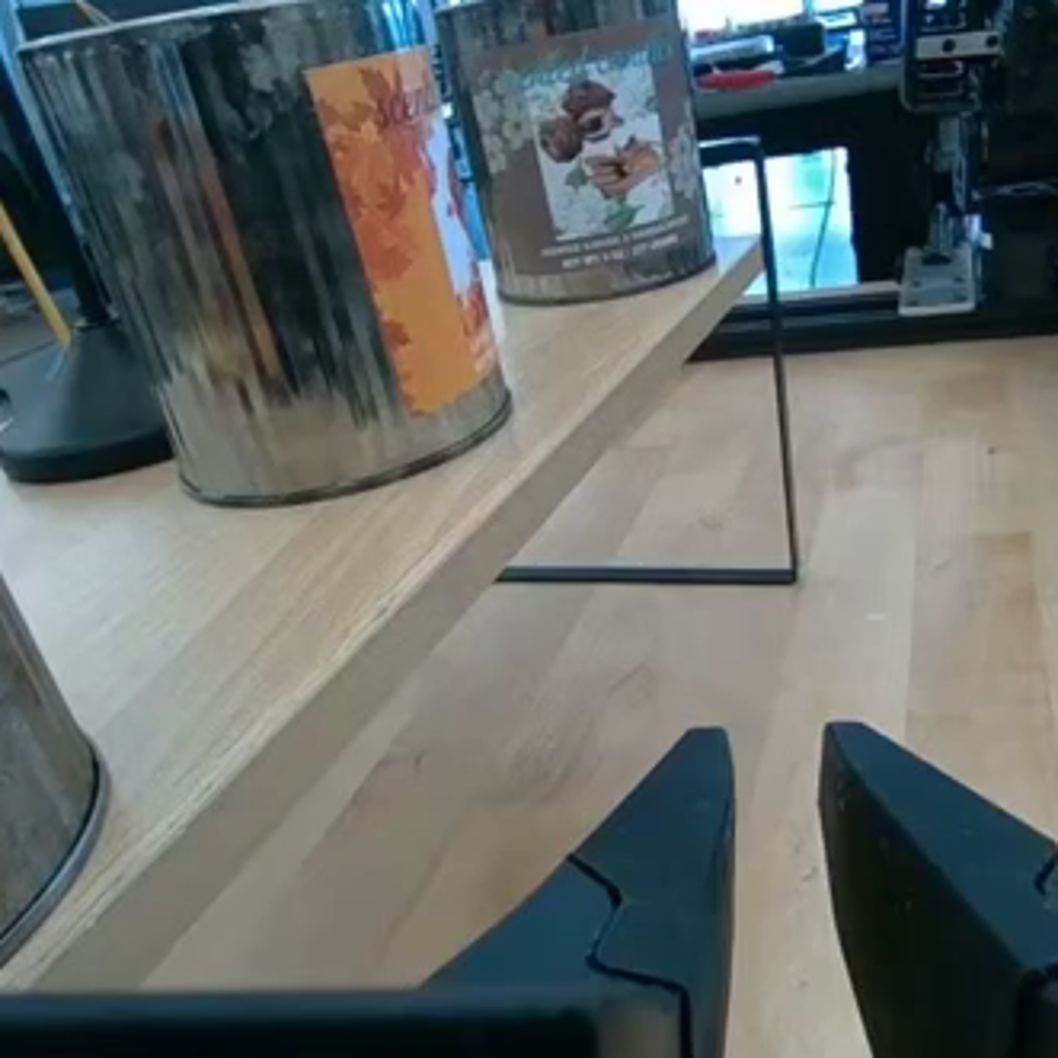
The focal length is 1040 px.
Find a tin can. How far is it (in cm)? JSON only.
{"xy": [244, 116], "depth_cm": 17.2}
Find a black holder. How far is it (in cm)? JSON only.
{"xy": [663, 573], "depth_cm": 46.8}
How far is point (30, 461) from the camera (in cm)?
24.5
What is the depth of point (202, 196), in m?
0.177
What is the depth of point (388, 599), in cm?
16.7
